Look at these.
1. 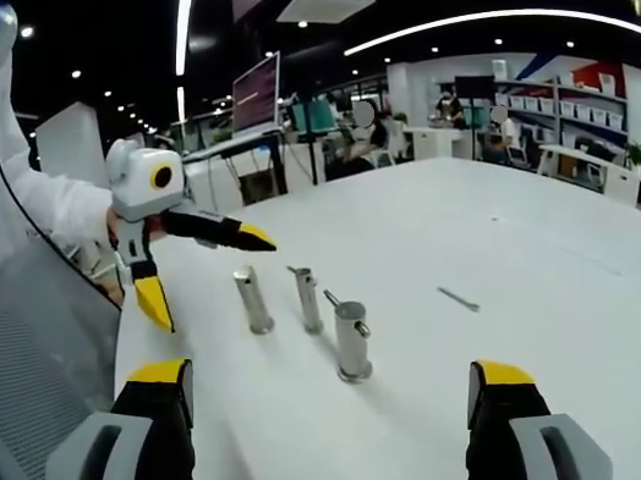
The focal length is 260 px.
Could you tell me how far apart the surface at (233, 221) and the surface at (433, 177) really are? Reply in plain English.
Straight-line distance, the surface at (233, 221) to the surface at (433, 177): 61.4 centimeters.
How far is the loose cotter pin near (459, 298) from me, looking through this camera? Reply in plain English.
The loose cotter pin near (459, 298) appears at a camera distance of 23.2 centimeters.
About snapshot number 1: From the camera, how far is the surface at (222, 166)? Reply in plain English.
The surface at (222, 166) has a depth from the camera of 107.8 centimeters.
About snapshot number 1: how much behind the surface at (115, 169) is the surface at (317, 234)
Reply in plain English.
With the surface at (115, 169) set to zero depth, the surface at (317, 234) sits at 23.9 centimeters.
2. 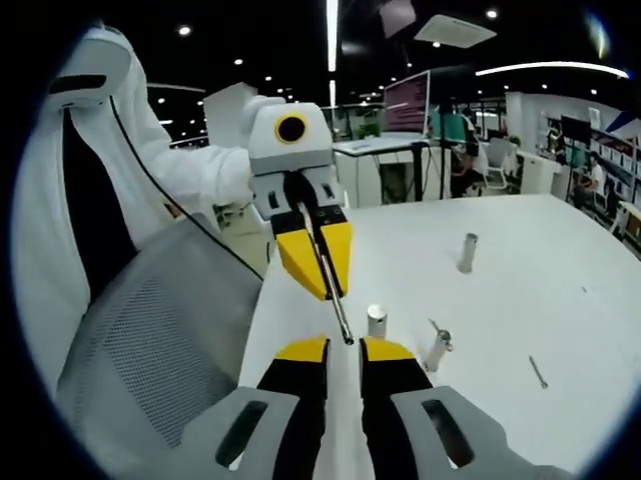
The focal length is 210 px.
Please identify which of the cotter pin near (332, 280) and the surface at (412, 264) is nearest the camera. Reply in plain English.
In the comparison between the cotter pin near (332, 280) and the surface at (412, 264), the closer to the camera is the cotter pin near (332, 280).
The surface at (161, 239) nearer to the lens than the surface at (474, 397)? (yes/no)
no
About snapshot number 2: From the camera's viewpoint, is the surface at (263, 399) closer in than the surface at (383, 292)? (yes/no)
yes
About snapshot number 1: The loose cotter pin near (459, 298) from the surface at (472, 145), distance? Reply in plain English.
The estimated distance from the surface at (472, 145) to the loose cotter pin near (459, 298) is 433.7 centimeters.
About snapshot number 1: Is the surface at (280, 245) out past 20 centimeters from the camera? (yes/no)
yes
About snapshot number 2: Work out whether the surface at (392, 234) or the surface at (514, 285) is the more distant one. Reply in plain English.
For the surface at (392, 234) versus the surface at (514, 285), the deeper object is the surface at (392, 234).
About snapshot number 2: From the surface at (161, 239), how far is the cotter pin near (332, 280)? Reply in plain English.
Straight-line distance, the surface at (161, 239) to the cotter pin near (332, 280): 25.2 centimeters.
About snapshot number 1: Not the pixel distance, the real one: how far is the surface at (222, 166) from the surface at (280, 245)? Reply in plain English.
The distance from the surface at (222, 166) to the surface at (280, 245) is 84.5 centimeters.
